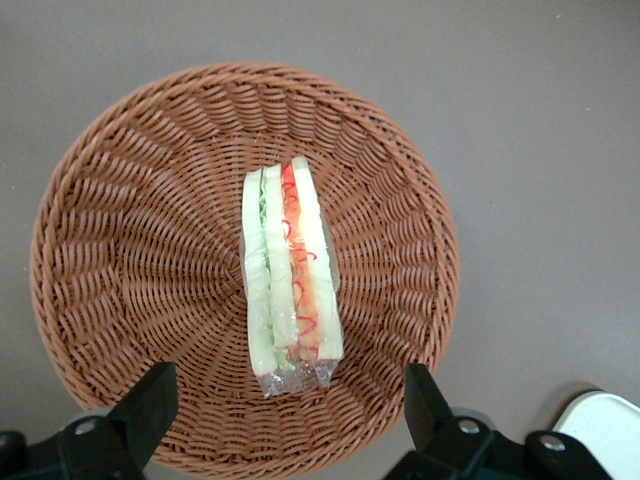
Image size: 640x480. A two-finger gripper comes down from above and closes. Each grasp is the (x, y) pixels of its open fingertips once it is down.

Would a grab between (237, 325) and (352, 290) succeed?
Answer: Yes

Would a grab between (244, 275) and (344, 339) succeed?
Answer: No

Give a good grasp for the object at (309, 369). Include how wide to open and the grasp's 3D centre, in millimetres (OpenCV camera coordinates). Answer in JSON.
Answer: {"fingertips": [[223, 322], [361, 275]], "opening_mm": 83, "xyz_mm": [-17, 30, 221]}

